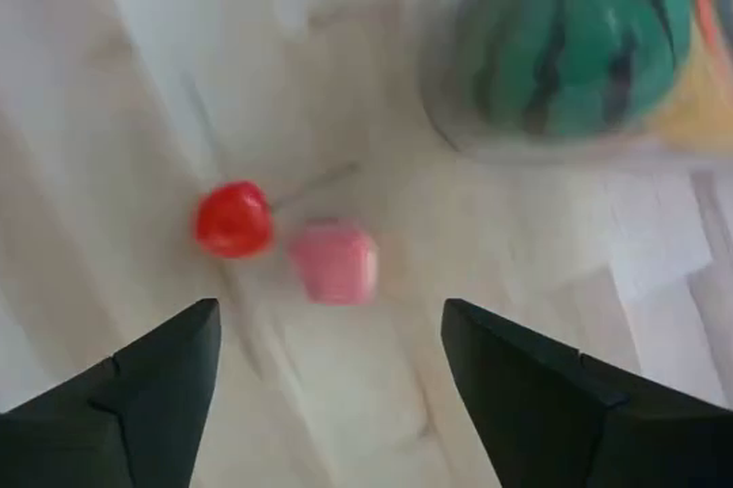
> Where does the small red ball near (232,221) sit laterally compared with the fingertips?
32 mm to the left
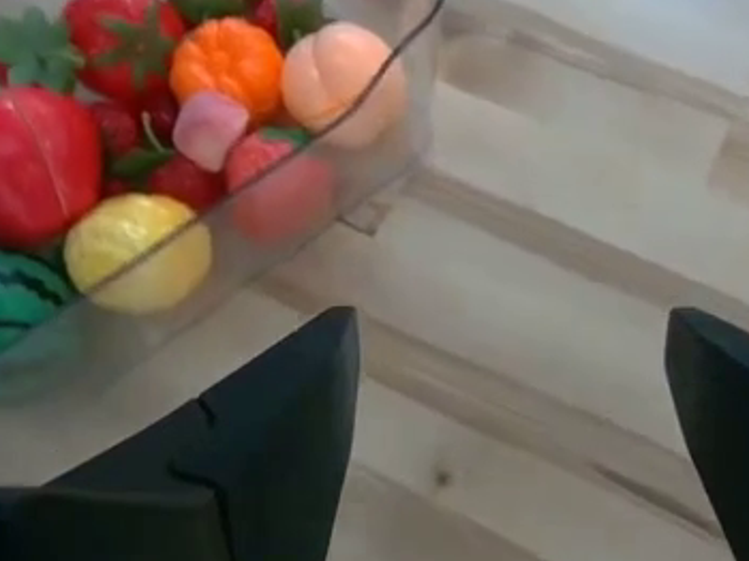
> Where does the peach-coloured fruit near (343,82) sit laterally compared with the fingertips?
63 mm to the left
